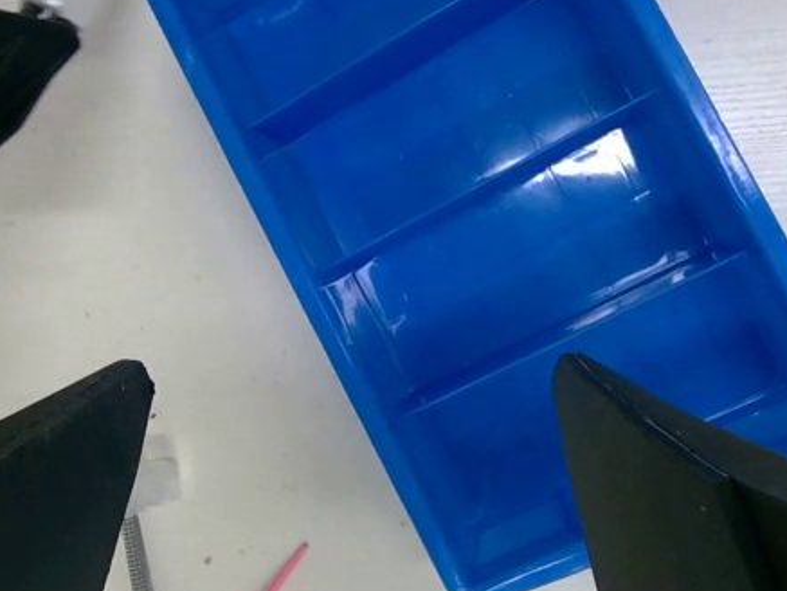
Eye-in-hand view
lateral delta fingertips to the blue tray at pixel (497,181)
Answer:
6.7 cm right
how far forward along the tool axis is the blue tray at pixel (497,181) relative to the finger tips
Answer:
about 18.0 cm
